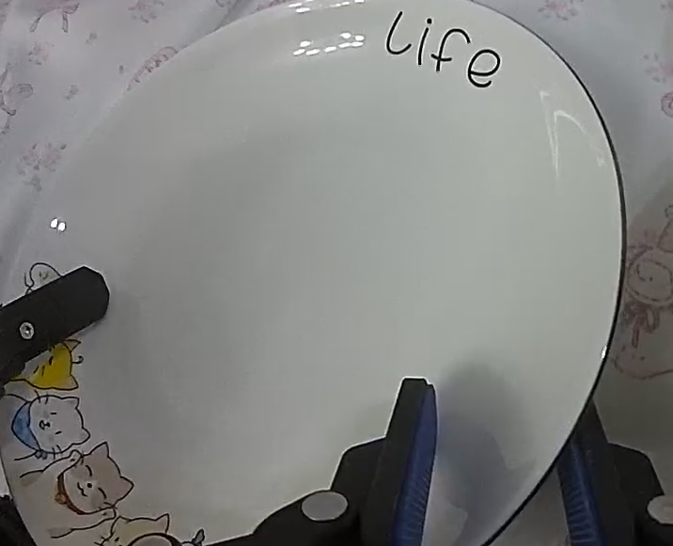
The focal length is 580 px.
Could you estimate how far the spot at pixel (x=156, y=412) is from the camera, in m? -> about 0.174 meters
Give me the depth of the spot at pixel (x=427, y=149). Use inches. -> about 6.8 inches
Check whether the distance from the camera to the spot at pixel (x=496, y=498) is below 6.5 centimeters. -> nope
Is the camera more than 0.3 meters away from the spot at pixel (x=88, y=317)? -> nope
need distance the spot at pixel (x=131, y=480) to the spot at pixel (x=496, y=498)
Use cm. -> about 11.1 centimeters
